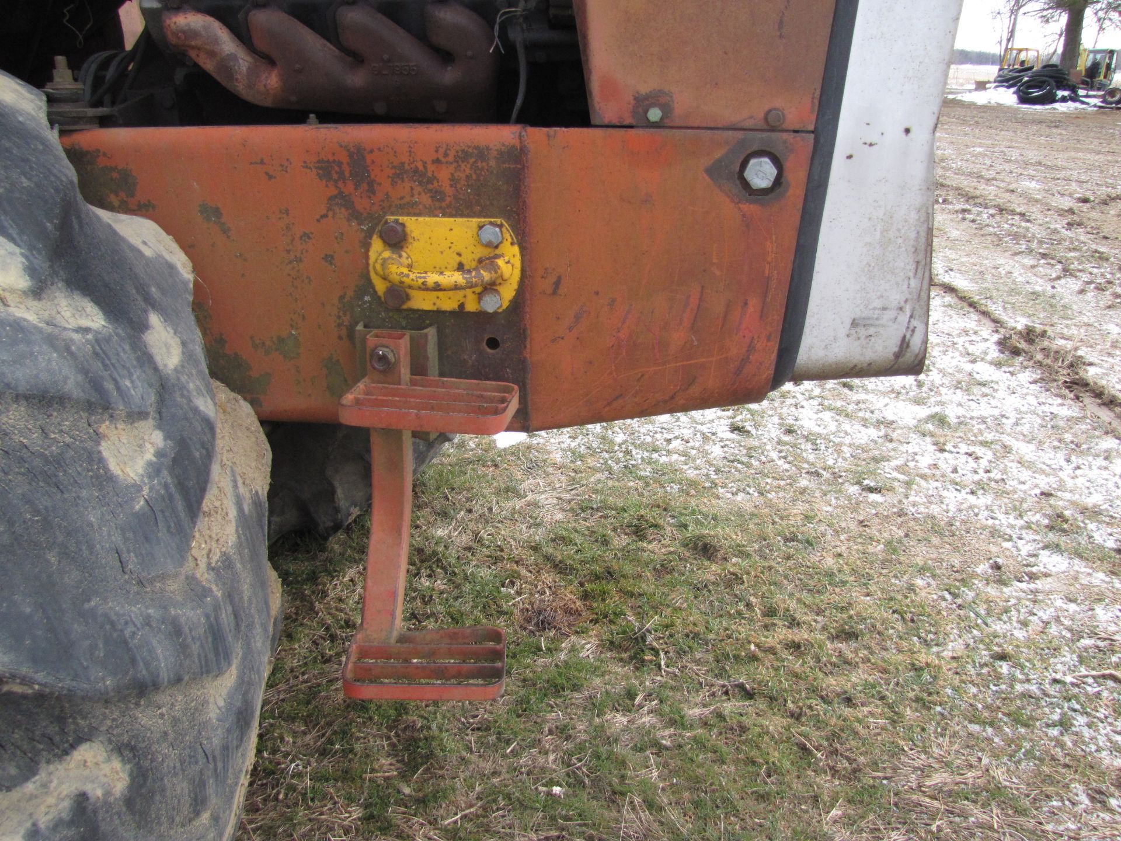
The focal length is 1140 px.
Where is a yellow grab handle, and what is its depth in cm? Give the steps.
Location: (439, 280)
Endpoints: (375, 270), (508, 277)
Apparent span = √((508 - 375)² + (277 - 270)²) = 133 px
True span ≈ 17.6 cm
Distance = focal length · true span / apparent span = 1140 · 17.6 / 133 = 150.9 cm
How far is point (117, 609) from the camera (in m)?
1.13
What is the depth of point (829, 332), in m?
1.66
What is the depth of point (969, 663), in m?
2.19
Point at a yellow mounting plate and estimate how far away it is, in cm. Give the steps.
Location: (445, 264)
Endpoints: (370, 259), (520, 268)
Apparent span = √((520 - 370)² + (268 - 259)²) = 150 px
True span ≈ 19.9 cm
Distance = focal length · true span / apparent span = 1140 · 19.9 / 150 = 151.2 cm
